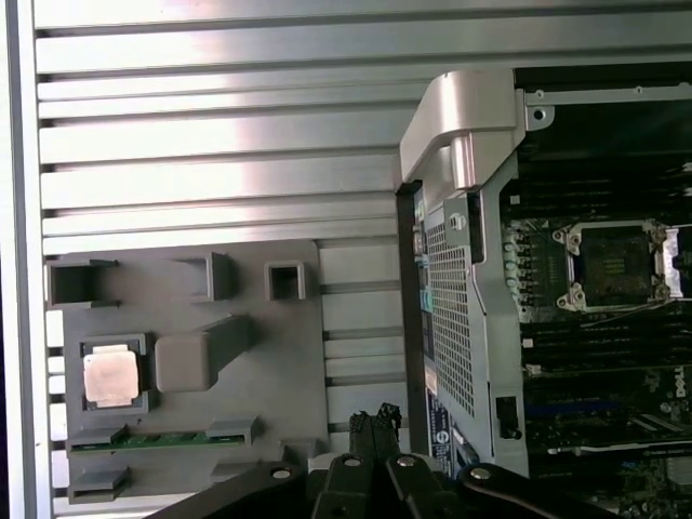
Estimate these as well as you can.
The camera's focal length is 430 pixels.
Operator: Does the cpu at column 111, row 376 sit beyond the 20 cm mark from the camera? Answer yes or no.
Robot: Yes
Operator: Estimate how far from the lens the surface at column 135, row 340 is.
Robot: Roughly 34.9 cm
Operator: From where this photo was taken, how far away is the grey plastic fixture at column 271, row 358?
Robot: Roughly 36.3 cm
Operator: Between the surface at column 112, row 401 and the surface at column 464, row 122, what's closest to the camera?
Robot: The surface at column 464, row 122
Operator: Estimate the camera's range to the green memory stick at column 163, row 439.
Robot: Roughly 34.4 cm
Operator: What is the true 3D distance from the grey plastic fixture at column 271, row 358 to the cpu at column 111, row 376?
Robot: Roughly 12.9 cm
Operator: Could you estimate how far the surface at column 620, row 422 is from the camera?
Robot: Roughly 31.3 cm
